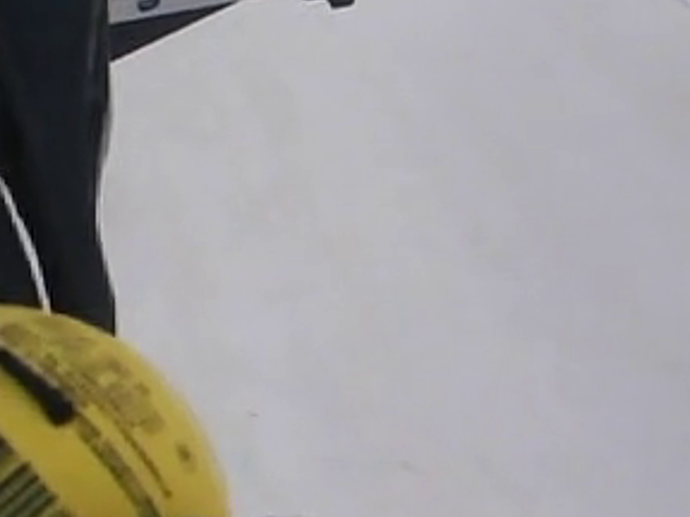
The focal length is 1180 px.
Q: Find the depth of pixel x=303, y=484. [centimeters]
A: 37.8
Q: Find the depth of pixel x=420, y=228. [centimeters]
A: 51.1
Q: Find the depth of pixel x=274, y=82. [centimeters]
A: 60.3
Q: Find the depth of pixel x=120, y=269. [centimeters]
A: 45.8
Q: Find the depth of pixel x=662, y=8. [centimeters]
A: 74.8
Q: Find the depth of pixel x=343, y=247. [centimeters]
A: 49.2
